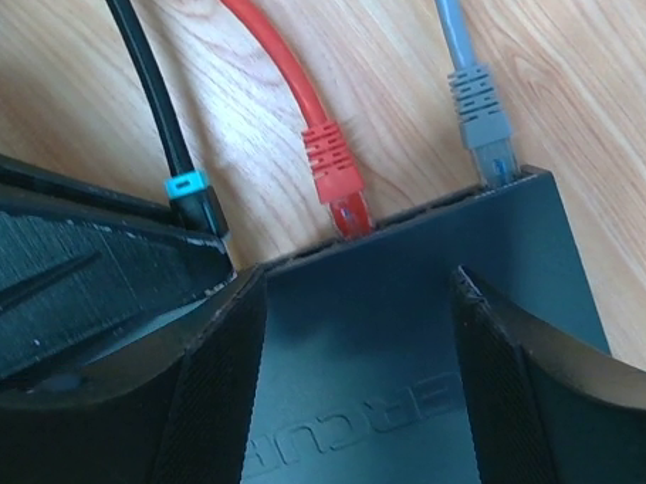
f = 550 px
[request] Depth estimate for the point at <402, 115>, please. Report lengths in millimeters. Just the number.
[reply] 165
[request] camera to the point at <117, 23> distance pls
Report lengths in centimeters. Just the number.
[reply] 15.5
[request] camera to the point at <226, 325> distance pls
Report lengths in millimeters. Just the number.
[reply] 107
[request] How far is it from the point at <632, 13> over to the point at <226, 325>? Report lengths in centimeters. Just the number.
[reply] 14.5
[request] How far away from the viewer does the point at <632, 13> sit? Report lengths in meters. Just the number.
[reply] 0.151
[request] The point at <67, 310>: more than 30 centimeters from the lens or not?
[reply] No
